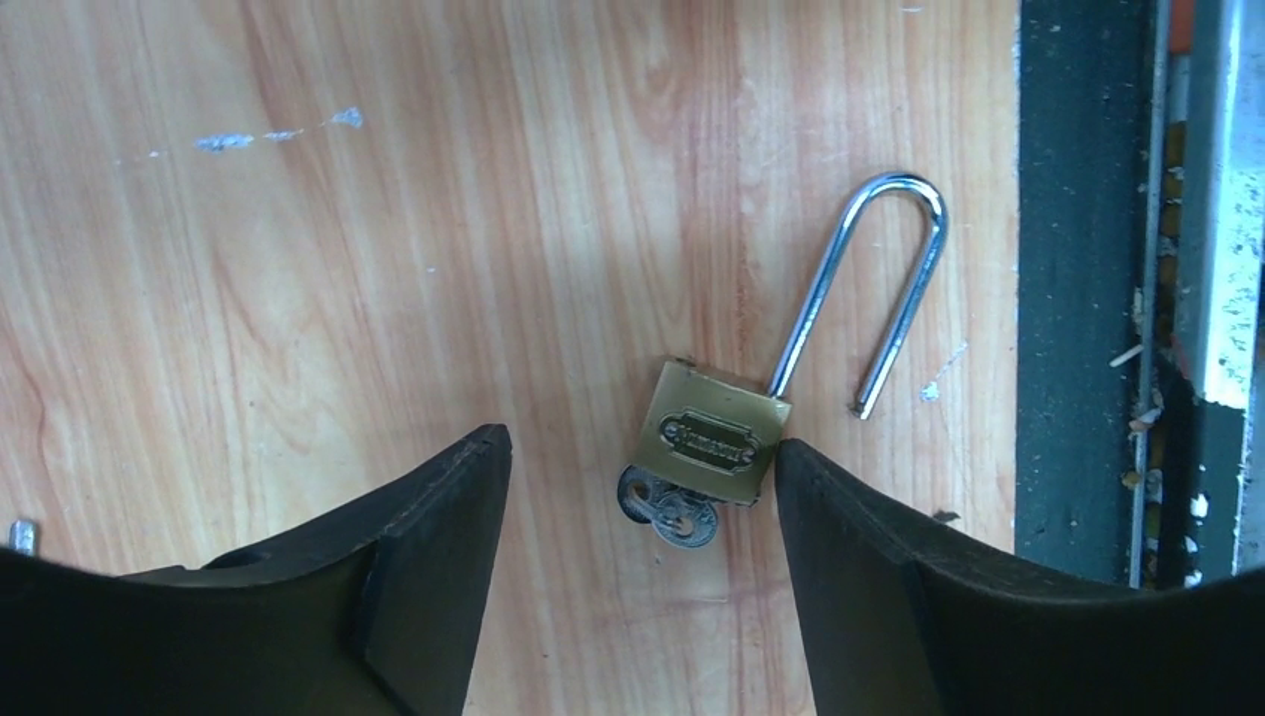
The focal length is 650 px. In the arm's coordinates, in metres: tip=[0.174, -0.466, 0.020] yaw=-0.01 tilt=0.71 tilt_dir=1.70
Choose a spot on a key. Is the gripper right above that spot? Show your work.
Key: at (669, 509)
Going straight down, the gripper lands at: (641, 442)
Offset right in the picture ≈ 0.006 m
Offset up in the picture ≈ -0.018 m
Picture right, in the arm's axes = (cos(yaw), sin(yaw)) = (cos(-0.01), sin(-0.01)) = (1.000, -0.010)
Picture up, in the arm's axes = (-sin(yaw), cos(yaw)) = (0.010, 1.000)
Move = offset right × picture right + offset up × picture up = 0.006 × (1.000, -0.010) + (-0.018) × (0.010, 1.000) = (0.006, -0.018) m
Target = tip + move = (0.174, -0.466) + (0.006, -0.018) = (0.180, -0.484) m
Distance to move = √(0.006² + (-0.018)²) = 0.019 m
Lined up (within 0.02 m)? 0.019 < 0.02, so yes
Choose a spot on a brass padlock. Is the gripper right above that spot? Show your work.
Brass padlock: at (713, 430)
Going straight down, the gripper lands at: (641, 442)
Offset right in the picture ≈ 0.017 m
Offset up in the picture ≈ 0.003 m
Picture right, in the arm's axes = (cos(yaw), sin(yaw)) = (cos(-0.01), sin(-0.01)) = (1.000, -0.010)
Picture up, in the arm's axes = (-sin(yaw), cos(yaw)) = (0.010, 1.000)
Move = offset right × picture right + offset up × picture up = 0.017 × (1.000, -0.010) + 0.003 × (0.010, 1.000) = (0.017, 0.003) m
Target = tip + move = (0.174, -0.466) + (0.017, 0.003) = (0.191, -0.463) m
Distance to move = √(0.017² + 0.003²) = 0.017 m
Lined up (within 0.02 m)? 0.017 < 0.02, so yes
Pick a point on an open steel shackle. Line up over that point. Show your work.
Open steel shackle: at (880, 269)
Going straight down, the gripper lands at: (641, 442)
Offset right in the picture ≈ 0.053 m
Offset up in the picture ≈ 0.041 m
Picture right, in the arm's axes = (cos(yaw), sin(yaw)) = (cos(-0.01), sin(-0.01)) = (1.000, -0.010)
Picture up, in the arm's axes = (-sin(yaw), cos(yaw)) = (0.010, 1.000)
Move = offset right × picture right + offset up × picture up = 0.053 × (1.000, -0.010) + 0.041 × (0.010, 1.000) = (0.053, 0.040) m
Target = tip + move = (0.174, -0.466) + (0.053, 0.040) = (0.227, -0.426) m
Distance to move = √(0.053² + 0.040²) = 0.066 m
Lined up before the move (within 0.02 m)? 0.066 ≥ 0.02, so no
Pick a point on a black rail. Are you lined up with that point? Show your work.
Black rail: at (1077, 299)
Going straight down, the gripper lands at: (641, 442)
Offset right in the picture ≈ 0.106 m
Offset up in the picture ≈ 0.034 m
Picture right, in the arm's axes = (cos(yaw), sin(yaw)) = (cos(-0.01), sin(-0.01)) = (1.000, -0.010)
Picture up, in the arm's axes = (-sin(yaw), cos(yaw)) = (0.010, 1.000)
Move = offset right × picture right + offset up × picture up = 0.106 × (1.000, -0.010) + 0.034 × (0.010, 1.000) = (0.106, 0.033) m
Target = tip + move = (0.174, -0.466) + (0.106, 0.033) = (0.280, -0.433) m
Distance to move = √(0.106² + 0.033²) = 0.111 m
Lined up (within 0.02 m)? 0.111 ≥ 0.02, so no
